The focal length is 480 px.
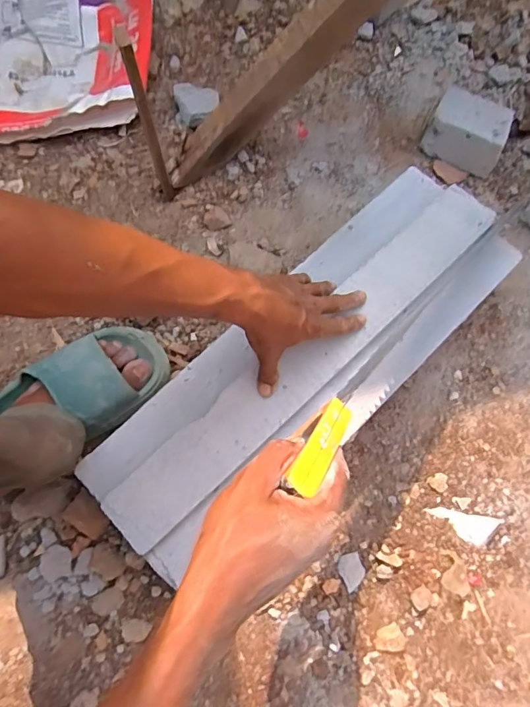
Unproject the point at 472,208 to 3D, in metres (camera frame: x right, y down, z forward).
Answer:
(0.269, -0.188, 0.615)

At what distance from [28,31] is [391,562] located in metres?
1.030

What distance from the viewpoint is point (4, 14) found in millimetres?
830

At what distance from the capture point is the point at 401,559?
0.610 meters

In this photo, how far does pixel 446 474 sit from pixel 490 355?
0.181 meters

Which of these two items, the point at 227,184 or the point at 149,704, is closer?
the point at 149,704

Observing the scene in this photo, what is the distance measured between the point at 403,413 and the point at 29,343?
1.745ft

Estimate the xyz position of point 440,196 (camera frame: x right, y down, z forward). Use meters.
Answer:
(0.229, -0.205, 0.623)

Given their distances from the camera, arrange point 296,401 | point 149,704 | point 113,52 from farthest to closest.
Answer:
point 113,52 > point 296,401 > point 149,704

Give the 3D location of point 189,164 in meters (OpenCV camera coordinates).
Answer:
(-0.116, -0.291, 0.732)

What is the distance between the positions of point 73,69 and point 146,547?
0.773 metres

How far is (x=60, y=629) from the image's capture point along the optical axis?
558 mm

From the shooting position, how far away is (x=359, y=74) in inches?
32.44

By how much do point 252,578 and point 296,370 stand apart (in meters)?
0.299

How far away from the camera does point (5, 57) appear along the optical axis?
803 mm

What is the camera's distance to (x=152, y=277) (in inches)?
13.79

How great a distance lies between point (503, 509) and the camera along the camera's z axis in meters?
0.613

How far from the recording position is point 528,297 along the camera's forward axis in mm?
691

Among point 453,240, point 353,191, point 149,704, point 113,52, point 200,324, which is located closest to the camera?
point 149,704

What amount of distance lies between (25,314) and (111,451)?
0.275 m

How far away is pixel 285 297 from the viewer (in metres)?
0.463

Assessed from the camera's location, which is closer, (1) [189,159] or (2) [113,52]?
(1) [189,159]

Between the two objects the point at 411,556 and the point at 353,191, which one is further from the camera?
the point at 353,191
